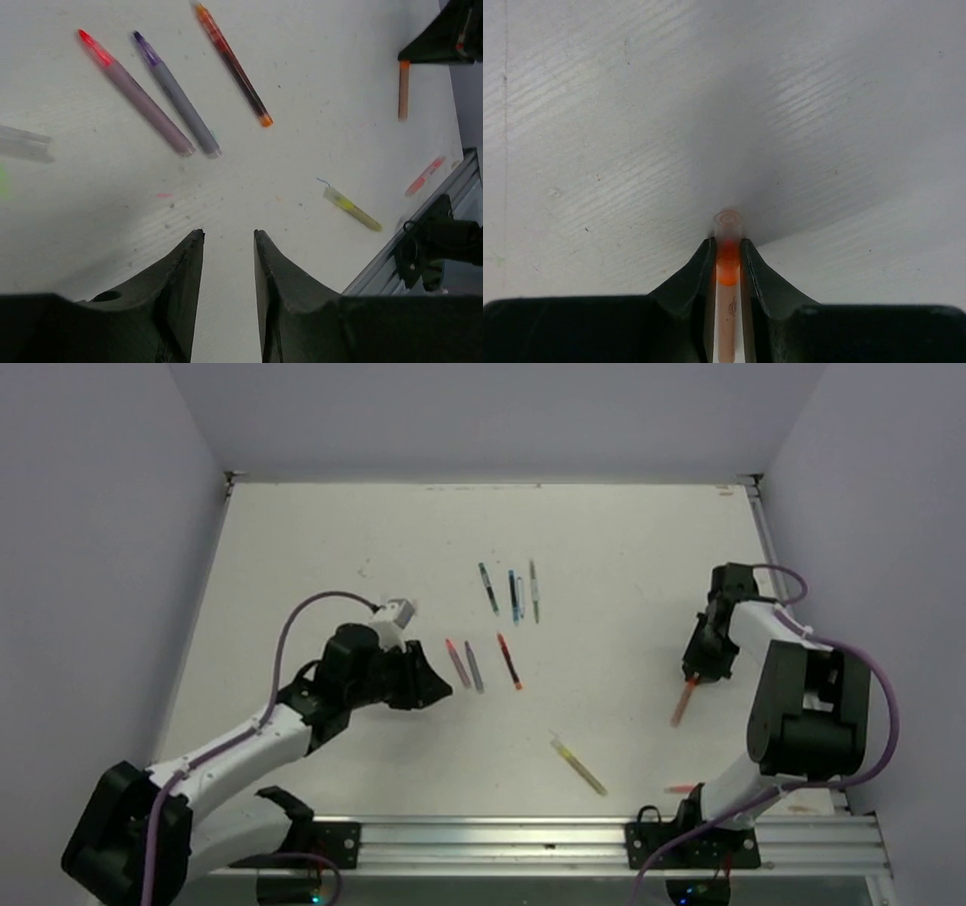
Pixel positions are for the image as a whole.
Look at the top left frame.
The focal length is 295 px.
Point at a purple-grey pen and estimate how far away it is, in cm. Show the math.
Position in the image: (177, 94)
Edge pixels: (133, 31), (215, 154)
Span in pixels = sqrt((215 - 133)**2 + (154 - 31)**2) = 148 px
Real span ~ 10.4 cm
Depth = focal length * real span / span in pixels = 295 * 10.4 / 148 = 20.7 cm
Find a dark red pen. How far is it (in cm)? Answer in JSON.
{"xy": [232, 64], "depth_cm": 24.8}
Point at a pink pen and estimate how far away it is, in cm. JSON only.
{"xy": [136, 92], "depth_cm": 19.8}
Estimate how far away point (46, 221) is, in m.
0.174
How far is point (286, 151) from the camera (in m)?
0.294
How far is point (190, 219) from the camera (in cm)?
23.1
